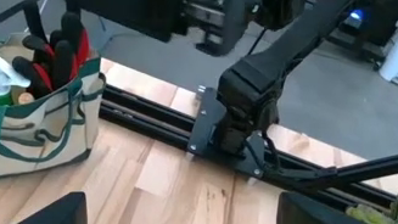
How far ahead of the fingertips is the gardening bag at pixel (21, 128), measured along the gripper's pointing direction? In centimetres, please. Leave out the unit. -> 31.6
How much do the fingers need to go left or right to get in line with the gardening bag at pixel (21, 128)? In centimetres, please. Leave out the unit. Count right as positive. -> -15.4
